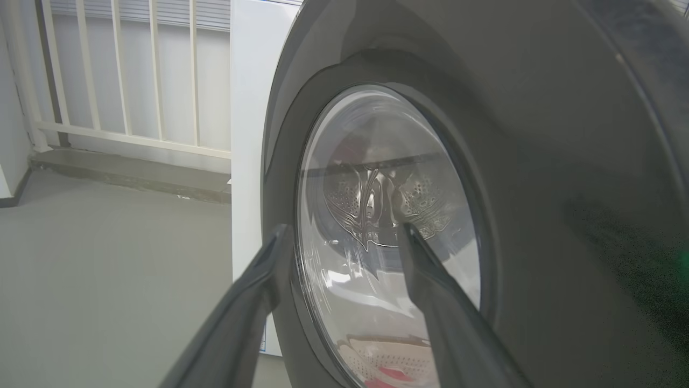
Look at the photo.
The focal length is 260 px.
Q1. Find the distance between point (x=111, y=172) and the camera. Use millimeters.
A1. 1122 millimeters.

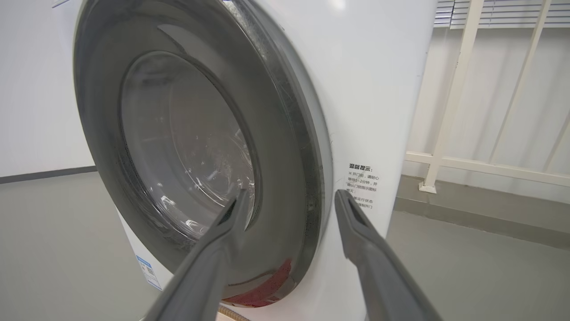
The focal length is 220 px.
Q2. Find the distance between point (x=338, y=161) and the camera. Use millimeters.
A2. 236 millimeters.

